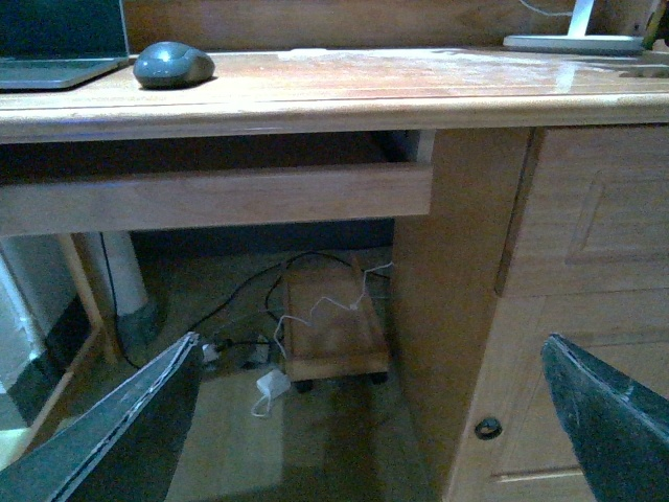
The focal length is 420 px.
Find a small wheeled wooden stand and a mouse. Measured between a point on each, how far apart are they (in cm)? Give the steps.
Small wheeled wooden stand: at (342, 344), depth ≈ 109.0 cm
Mouse: at (168, 65), depth ≈ 37.8 cm
Difference in the image plane ≈ 44.1 cm
Depth difference = 109.0 − 37.8 = 71.2 cm
Total distance = √(difference in the image plane² + depth difference²) = √(44.1² + 71.2²) = 83.8 cm
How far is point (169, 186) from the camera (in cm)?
35.0
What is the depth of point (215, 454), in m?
0.916
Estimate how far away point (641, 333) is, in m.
0.514
